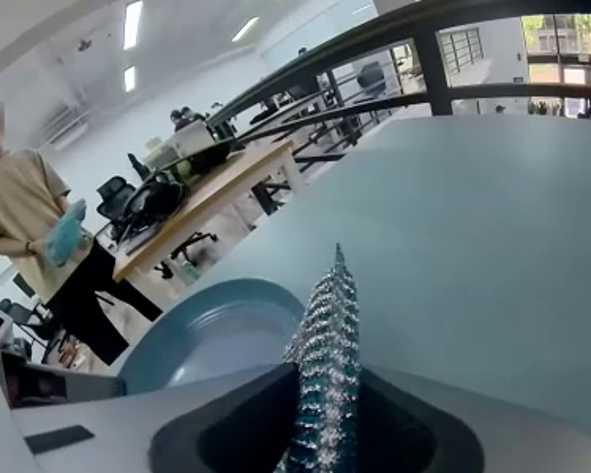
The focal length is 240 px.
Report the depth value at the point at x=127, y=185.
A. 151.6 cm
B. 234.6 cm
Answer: B.
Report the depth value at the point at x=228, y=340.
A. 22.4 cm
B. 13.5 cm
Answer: A.
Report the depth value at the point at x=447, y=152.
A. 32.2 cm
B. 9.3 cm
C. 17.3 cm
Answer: A.
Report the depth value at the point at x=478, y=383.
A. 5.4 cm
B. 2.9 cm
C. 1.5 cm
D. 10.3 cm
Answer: D.
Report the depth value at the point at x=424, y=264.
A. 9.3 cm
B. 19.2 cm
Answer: B.
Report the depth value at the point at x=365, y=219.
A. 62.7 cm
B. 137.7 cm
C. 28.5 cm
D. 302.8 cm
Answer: C.
